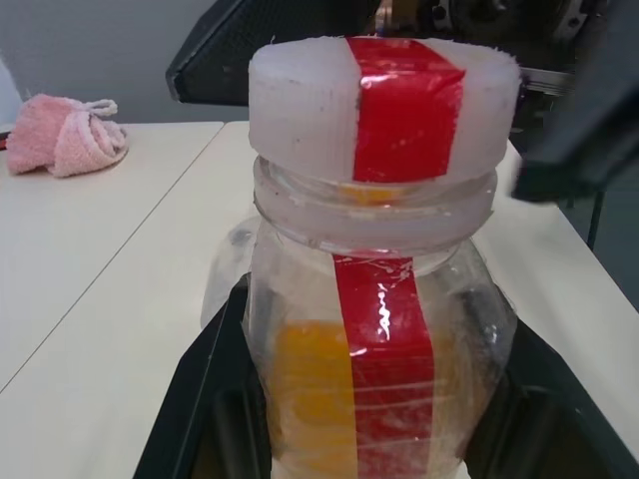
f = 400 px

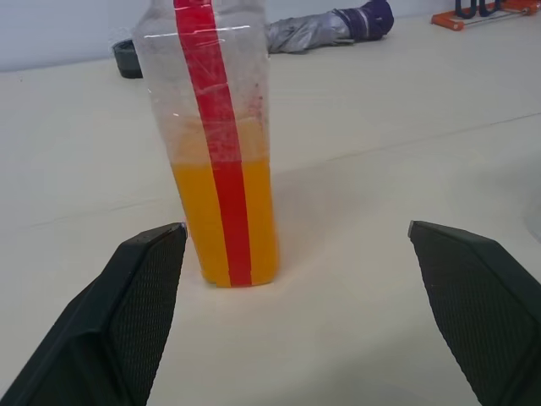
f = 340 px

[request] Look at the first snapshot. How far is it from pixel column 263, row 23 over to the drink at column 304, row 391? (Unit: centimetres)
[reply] roughly 6.7 centimeters
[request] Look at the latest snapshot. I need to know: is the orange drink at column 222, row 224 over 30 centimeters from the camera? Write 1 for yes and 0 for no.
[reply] 0
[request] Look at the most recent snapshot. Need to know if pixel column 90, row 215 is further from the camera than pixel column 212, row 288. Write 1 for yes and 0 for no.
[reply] 1
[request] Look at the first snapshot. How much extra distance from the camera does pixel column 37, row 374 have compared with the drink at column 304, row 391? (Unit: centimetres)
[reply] roughly 18.6 centimeters
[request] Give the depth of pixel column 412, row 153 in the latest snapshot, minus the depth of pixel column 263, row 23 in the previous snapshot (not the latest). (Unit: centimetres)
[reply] 20.2 centimeters
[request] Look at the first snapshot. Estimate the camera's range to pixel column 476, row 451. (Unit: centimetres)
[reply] roughly 6.5 centimeters
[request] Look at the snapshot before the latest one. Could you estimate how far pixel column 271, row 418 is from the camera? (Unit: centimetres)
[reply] roughly 6.4 centimeters
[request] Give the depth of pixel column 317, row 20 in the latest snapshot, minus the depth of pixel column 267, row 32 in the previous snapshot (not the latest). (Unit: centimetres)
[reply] 41.3 centimeters
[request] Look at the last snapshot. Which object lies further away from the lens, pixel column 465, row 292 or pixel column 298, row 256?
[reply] pixel column 298, row 256
